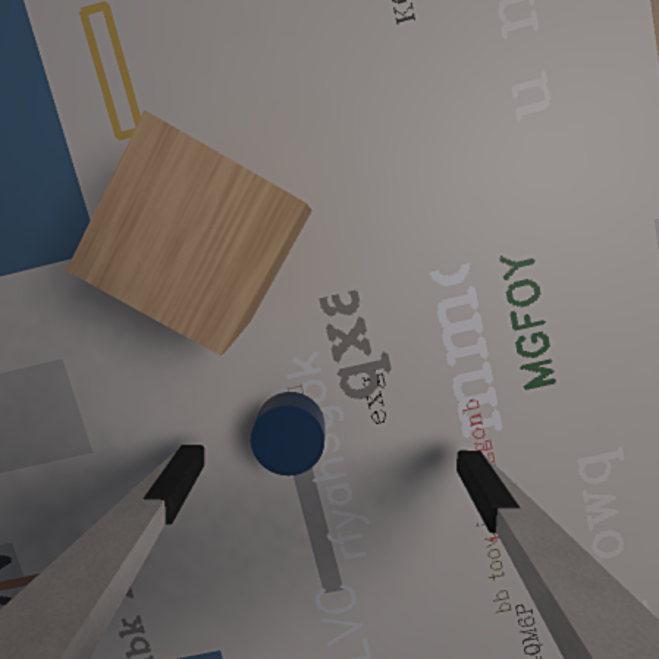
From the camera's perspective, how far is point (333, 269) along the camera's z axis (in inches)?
6.33

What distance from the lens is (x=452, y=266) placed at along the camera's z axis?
6.33 inches

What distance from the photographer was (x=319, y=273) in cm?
16.1

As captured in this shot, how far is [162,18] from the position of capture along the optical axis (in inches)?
5.66

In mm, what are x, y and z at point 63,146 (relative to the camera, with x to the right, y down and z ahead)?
(-89, -62, 152)

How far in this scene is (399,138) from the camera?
0.499ft

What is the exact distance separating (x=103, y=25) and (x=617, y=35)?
16.4cm

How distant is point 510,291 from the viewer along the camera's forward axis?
6.40 inches

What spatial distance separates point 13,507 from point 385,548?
0.14 m

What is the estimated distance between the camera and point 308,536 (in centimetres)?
18.2

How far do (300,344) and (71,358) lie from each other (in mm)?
83

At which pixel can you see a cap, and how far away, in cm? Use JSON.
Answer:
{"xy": [288, 433], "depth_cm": 15.8}

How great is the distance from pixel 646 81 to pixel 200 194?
0.477 ft

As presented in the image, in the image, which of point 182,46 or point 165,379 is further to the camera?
point 165,379

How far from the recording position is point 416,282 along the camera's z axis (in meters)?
0.16

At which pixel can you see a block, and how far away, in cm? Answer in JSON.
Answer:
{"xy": [188, 235], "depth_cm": 11.5}

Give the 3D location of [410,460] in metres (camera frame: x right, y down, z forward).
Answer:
(0.029, 0.047, 0.175)
